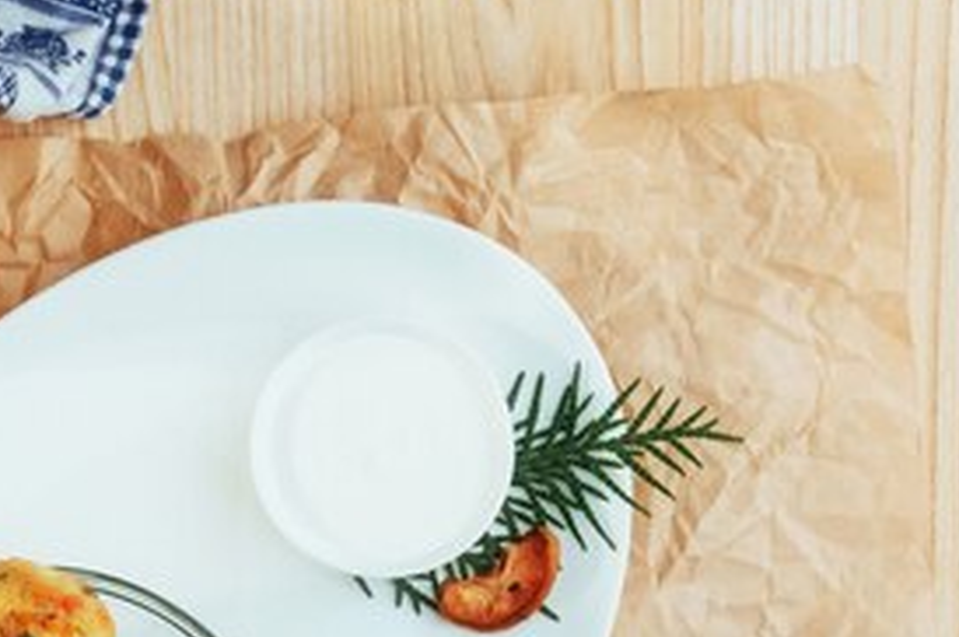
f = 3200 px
how long the green herb garnish near (579, 470) is?
3.8 in.
Looking at the picture, what's the actual width of the green herb garnish near (579, 470)?
1.9 in.
Along the viewing direction, how far away is the green herb garnish near (579, 470)?
32.6 in.
